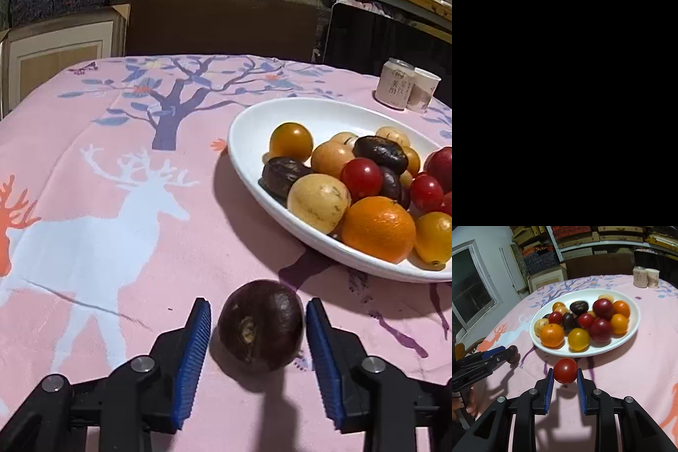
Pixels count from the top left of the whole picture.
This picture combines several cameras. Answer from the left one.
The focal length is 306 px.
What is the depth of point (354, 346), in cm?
8.9
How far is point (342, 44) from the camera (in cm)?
111.6
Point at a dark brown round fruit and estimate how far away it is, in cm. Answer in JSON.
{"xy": [261, 333], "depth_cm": 11.9}
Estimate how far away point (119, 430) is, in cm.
5.2
